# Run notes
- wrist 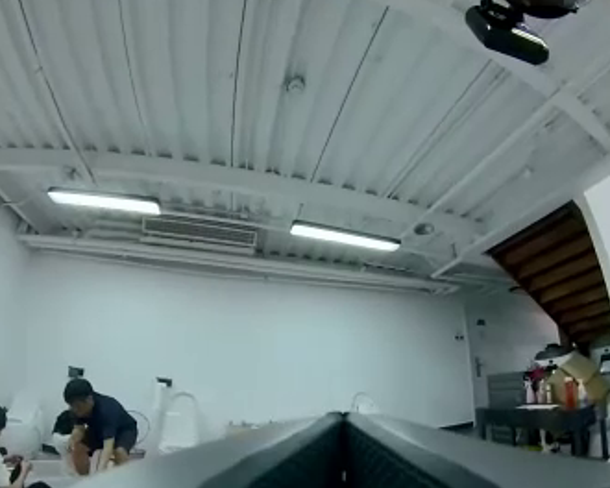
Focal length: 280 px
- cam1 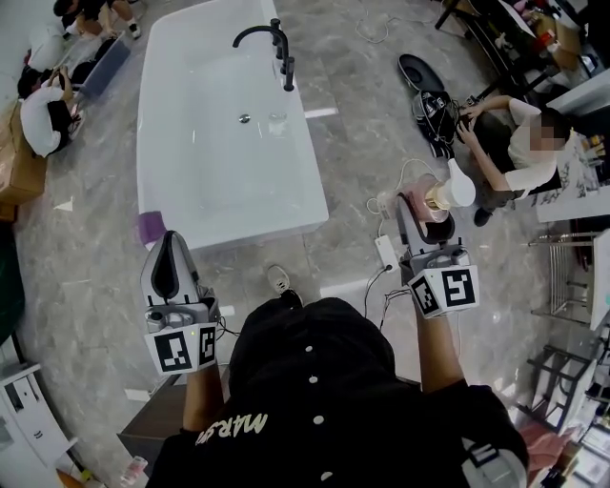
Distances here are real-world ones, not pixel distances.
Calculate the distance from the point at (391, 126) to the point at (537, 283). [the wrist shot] 2.97 m.
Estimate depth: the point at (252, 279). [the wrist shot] 3.66 m.
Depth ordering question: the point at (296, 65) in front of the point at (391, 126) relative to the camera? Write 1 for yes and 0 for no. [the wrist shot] 1
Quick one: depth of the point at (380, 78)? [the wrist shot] 1.62 m.
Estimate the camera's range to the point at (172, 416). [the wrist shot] 2.56 m.
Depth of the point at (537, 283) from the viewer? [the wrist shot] 2.96 m.
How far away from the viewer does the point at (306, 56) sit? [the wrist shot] 1.54 m.
